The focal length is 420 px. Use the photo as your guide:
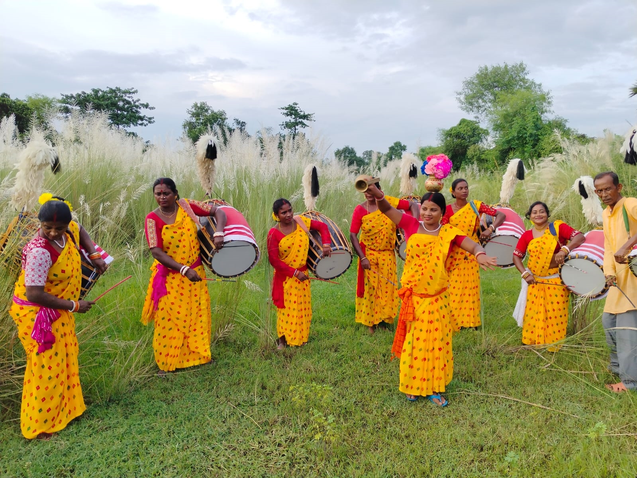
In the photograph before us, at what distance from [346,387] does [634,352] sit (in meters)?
2.36

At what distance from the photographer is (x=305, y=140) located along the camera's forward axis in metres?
8.63

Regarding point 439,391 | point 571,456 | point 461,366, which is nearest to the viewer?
point 571,456

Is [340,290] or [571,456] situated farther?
[340,290]

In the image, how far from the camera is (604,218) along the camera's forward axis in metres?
3.51

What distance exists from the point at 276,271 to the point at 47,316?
82.4 inches

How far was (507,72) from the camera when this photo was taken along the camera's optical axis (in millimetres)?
35875

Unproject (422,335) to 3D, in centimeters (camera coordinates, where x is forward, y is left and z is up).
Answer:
(325, -81, -75)

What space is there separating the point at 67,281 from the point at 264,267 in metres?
2.01

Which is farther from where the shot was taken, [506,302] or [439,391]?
[506,302]

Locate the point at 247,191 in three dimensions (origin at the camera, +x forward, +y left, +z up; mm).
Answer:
(5418, 918, 625)

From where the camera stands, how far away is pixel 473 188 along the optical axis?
40.8 feet

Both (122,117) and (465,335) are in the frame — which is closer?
(465,335)

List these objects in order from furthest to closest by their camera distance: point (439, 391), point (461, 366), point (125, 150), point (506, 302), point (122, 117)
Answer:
point (122, 117) → point (125, 150) → point (506, 302) → point (461, 366) → point (439, 391)

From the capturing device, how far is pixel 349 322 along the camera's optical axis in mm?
5344

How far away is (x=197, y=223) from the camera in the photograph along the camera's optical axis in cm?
380

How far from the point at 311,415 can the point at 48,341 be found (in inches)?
75.7

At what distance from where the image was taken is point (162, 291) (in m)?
3.73

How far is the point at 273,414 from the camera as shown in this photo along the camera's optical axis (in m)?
3.22

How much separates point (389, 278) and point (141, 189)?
3180 mm

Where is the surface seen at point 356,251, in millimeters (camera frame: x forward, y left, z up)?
(4820, -443, -150)

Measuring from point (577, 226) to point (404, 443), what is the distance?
20.2 ft

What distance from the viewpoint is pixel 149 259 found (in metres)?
5.93
